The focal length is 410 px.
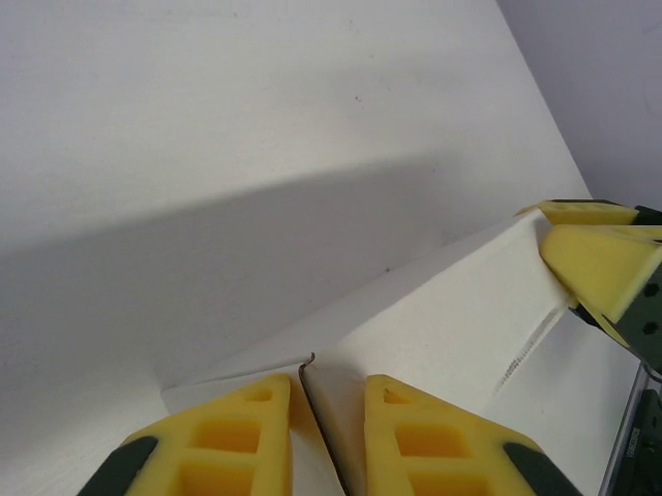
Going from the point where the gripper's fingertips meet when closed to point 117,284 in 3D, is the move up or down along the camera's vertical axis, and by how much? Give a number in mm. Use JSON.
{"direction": "up", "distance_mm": 20}

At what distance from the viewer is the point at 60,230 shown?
151 millimetres

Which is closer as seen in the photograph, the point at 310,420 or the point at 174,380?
the point at 310,420

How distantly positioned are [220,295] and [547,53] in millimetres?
570

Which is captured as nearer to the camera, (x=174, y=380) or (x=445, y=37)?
(x=174, y=380)

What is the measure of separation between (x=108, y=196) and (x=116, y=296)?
4.1cm

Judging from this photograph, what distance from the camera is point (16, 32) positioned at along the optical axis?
162mm

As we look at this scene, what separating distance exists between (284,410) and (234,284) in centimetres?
12.0

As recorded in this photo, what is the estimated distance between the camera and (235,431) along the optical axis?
0.222ft

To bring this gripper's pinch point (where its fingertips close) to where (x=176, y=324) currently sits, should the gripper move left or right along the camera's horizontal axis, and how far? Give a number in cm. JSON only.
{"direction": "left", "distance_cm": 6.4}

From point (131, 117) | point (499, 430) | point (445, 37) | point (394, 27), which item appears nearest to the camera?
point (499, 430)

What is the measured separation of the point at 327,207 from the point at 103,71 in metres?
0.128

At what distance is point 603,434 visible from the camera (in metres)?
0.362

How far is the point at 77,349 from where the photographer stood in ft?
0.469

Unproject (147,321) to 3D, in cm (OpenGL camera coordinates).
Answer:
(-7.1, -2.9, -16.0)

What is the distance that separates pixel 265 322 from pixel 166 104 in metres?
0.115

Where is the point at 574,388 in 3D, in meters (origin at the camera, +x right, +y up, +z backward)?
(0.218, -0.123, -0.354)

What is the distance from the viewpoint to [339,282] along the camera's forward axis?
226mm

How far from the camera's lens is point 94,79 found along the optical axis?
0.176 metres

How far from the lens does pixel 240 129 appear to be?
0.216 meters

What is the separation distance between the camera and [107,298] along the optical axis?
15.4cm

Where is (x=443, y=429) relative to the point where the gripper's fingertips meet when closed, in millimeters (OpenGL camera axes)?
(17, 5, 26)

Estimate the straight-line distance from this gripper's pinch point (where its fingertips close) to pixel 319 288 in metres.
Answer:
0.124

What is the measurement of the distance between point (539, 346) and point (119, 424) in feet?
1.047

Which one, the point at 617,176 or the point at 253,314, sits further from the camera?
the point at 617,176

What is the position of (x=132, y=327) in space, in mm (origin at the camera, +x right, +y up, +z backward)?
(-75, -31, -156)

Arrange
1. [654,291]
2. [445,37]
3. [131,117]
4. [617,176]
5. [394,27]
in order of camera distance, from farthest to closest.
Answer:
[617,176], [445,37], [394,27], [131,117], [654,291]
